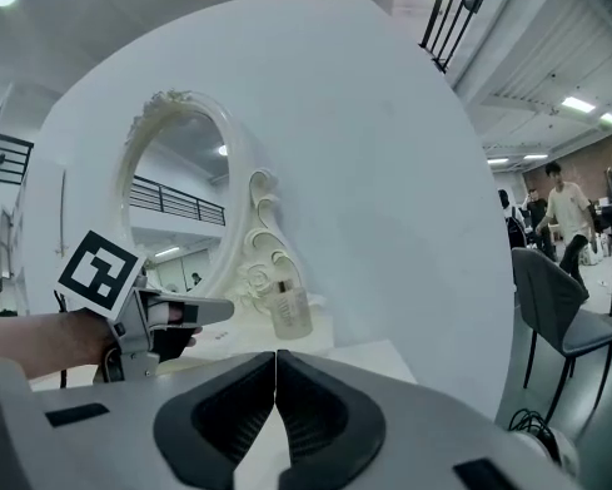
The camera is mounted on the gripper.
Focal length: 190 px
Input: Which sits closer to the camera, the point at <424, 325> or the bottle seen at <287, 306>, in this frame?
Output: the bottle seen at <287, 306>
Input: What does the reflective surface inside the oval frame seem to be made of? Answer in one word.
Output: Glass
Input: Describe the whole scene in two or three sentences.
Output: A white dressing table with a carved oval mirror stands against a pale wall, with a bottle beside the mirror and a hand-worn device with a black and white marker at the left. Black gripper fingers fill the bottom of the view. On the right, a dark chair stands in the open room, with people further back under bright ceiling lights.
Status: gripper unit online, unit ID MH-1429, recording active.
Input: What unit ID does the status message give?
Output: MH-1429
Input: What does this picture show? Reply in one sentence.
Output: A gripper's black-tipped jaws point toward a white vanity with an ornate oval mirror and a bottle, while a hand wearing a device with a square marker reaches in from the left.
